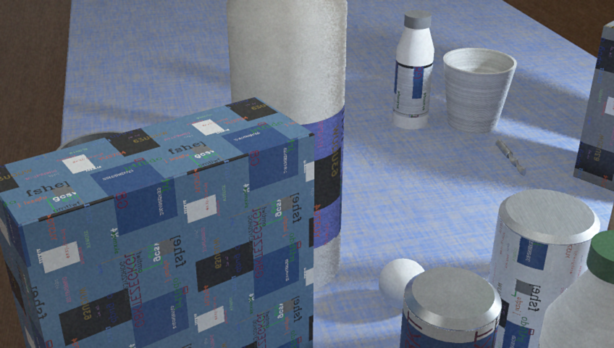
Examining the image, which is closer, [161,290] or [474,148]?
[161,290]

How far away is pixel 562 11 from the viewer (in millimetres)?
3646

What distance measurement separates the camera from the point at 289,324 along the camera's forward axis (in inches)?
18.34

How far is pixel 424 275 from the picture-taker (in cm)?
42.0

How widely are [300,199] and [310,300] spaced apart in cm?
7.8

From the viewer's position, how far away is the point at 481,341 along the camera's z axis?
395mm

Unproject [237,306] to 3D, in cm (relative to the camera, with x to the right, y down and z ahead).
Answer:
(-4.0, 7.7, 43.2)

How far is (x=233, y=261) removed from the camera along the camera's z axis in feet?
1.363

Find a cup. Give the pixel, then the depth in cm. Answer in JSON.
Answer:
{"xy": [476, 90], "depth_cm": 83.7}

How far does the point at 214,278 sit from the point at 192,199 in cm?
5.5

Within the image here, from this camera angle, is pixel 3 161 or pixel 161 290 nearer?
pixel 161 290

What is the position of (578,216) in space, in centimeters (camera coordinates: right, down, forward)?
(18.1, 2.8, 49.6)

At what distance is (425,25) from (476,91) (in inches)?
3.71

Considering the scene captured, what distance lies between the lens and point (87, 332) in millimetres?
377

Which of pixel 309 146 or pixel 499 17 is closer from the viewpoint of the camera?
pixel 309 146

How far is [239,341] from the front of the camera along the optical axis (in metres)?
0.445

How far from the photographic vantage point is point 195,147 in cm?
39.5

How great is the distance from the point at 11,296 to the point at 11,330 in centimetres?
12.5
